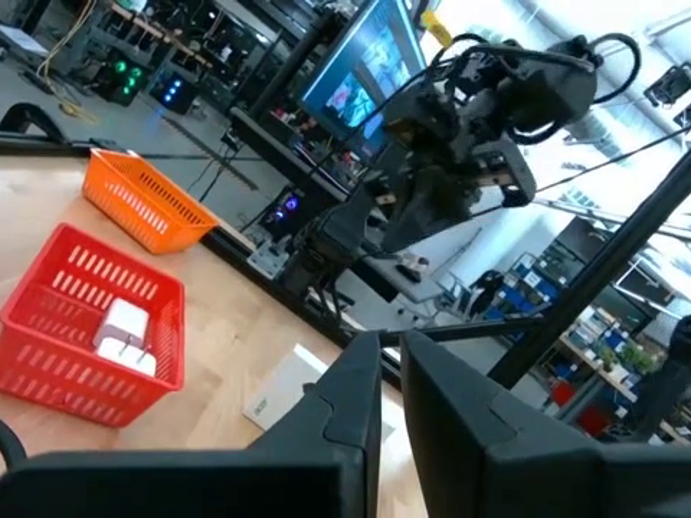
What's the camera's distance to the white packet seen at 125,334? 353 millimeters.
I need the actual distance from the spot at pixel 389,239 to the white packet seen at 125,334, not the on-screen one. Around 223 millimeters.
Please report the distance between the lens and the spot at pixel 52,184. It's roughly 536 millimeters from the lens.
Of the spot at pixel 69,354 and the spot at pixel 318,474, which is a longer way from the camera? That's the spot at pixel 69,354.
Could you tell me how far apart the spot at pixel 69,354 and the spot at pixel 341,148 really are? 1356 millimeters or so.
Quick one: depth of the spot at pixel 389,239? Approximately 398 millimeters.
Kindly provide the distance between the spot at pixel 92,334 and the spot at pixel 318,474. Just about 389 millimeters.
